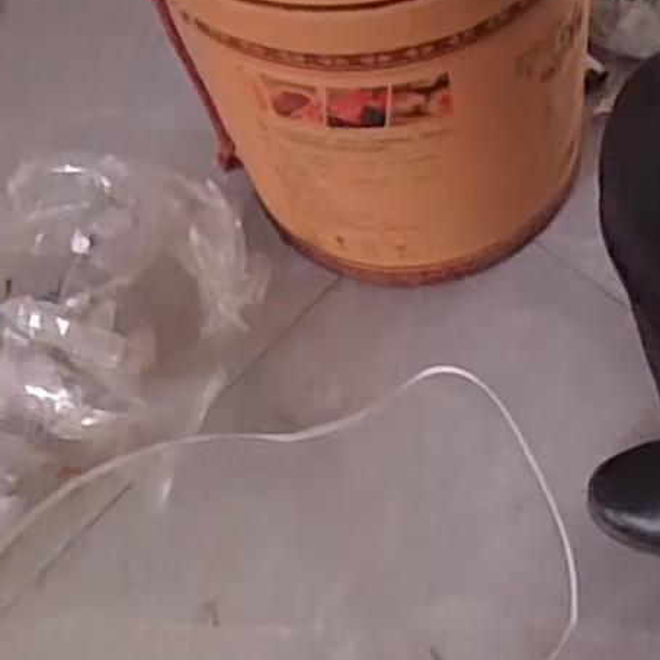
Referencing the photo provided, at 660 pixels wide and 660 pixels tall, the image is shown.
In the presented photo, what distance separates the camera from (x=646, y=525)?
758mm

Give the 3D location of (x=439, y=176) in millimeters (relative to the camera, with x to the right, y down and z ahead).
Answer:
(82, -114, 748)

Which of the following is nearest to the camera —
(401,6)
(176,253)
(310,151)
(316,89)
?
(401,6)

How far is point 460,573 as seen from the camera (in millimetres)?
804

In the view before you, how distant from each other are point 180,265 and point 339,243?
0.17 meters

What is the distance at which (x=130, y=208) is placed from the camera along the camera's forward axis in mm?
984

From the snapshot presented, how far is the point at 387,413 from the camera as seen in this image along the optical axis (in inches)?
33.61

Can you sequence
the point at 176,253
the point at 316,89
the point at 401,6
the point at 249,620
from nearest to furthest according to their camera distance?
the point at 401,6
the point at 316,89
the point at 249,620
the point at 176,253

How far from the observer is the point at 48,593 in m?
0.84

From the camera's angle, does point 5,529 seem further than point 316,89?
Yes

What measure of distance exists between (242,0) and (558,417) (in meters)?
0.42

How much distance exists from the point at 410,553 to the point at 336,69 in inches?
15.36

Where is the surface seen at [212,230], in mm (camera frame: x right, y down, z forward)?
(-99, -88, 921)

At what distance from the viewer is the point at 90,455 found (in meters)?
0.88

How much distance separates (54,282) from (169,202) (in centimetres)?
13.4

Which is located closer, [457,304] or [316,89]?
[316,89]

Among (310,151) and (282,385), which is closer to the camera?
(310,151)

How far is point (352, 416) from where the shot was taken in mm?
860

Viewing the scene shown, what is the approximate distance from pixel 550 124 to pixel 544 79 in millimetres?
60

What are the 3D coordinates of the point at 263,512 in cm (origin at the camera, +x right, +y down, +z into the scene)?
(-5.0, 14.6, 84.7)

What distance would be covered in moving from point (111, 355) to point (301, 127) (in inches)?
10.10

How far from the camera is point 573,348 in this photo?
84.9cm

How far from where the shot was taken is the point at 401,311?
887mm
